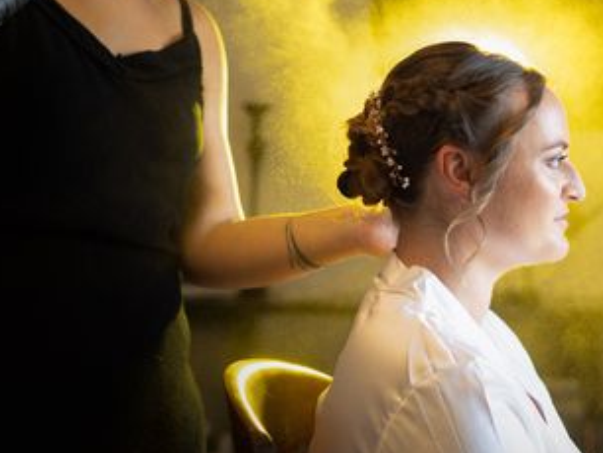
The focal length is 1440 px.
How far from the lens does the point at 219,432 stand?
3474 millimetres

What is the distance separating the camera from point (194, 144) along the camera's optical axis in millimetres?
1555

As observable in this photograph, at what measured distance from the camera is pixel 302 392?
4.97ft

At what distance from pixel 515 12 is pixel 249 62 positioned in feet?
2.85

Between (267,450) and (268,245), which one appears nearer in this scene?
(267,450)

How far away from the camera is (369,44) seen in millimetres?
3221

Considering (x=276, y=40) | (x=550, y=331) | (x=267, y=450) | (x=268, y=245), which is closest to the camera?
(x=267, y=450)

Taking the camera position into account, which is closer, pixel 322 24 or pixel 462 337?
pixel 462 337

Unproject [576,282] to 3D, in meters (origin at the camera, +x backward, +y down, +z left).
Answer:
(-3.62, 0.14, -0.69)

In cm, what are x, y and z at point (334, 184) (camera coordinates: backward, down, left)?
(-238, -7, -5)

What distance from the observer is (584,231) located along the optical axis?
3.65 metres

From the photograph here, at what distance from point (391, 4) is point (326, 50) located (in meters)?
0.43

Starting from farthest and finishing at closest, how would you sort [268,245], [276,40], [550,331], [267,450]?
[550,331] → [276,40] → [268,245] → [267,450]

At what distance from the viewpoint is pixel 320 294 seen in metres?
3.43

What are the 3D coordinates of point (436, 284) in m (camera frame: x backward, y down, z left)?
(-1.38, 0.06, -0.13)

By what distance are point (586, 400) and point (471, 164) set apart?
2.27 m

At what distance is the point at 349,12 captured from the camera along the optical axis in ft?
11.0

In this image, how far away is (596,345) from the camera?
3.59m

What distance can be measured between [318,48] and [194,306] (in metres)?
0.78

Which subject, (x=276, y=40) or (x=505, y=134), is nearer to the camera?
(x=505, y=134)

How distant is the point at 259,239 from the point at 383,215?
6.0 inches

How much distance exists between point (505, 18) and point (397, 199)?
6.99ft

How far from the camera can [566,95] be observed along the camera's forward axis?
3.66 meters
